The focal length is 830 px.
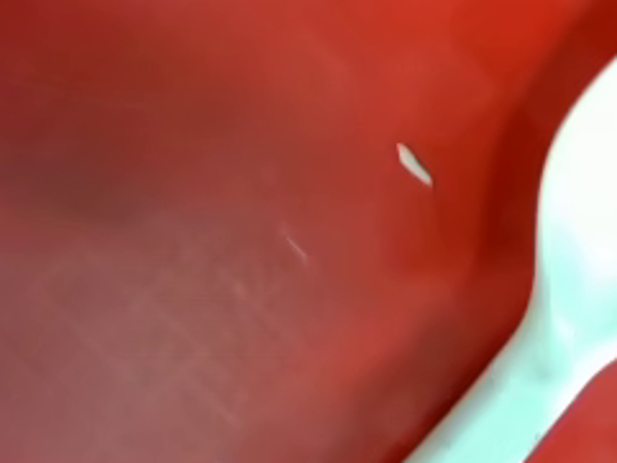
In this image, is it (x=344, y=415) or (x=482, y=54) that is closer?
(x=482, y=54)

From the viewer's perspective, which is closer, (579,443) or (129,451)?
(579,443)

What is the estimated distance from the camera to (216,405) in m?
0.139

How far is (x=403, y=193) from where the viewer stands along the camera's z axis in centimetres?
11.7

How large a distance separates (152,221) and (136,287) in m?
0.012

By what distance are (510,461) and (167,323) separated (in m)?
0.057

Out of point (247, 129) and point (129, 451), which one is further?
point (129, 451)

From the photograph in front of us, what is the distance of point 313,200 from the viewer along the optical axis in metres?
0.121

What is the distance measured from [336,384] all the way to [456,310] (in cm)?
2.3

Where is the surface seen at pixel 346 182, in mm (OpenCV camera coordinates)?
(6, -7, 118)

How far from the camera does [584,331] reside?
0.365 ft

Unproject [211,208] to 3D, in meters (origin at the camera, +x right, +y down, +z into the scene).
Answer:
(-0.013, -0.003, 0.125)

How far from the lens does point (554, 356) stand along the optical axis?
0.115 m

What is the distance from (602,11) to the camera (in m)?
0.101

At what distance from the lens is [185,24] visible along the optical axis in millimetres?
115

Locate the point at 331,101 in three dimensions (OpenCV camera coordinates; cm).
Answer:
(0.4, -1.8, 11.4)

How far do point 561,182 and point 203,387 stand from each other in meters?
0.068

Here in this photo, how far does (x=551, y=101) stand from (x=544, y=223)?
0.017 meters

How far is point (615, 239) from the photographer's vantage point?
10.4cm

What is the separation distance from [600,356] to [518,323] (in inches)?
0.53

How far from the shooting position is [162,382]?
0.140 m
